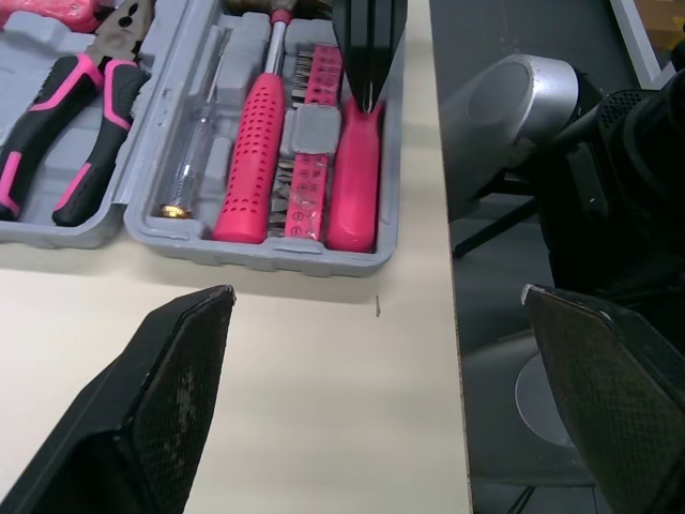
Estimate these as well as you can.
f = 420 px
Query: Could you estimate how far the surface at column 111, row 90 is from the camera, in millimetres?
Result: 213 millimetres
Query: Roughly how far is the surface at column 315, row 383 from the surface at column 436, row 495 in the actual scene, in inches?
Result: 2.5 inches
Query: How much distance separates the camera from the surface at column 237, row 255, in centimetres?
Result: 18.0 centimetres
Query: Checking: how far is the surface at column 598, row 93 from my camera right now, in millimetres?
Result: 308 millimetres
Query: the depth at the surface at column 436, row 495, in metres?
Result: 0.163 metres
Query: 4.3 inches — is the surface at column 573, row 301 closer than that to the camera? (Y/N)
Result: Y
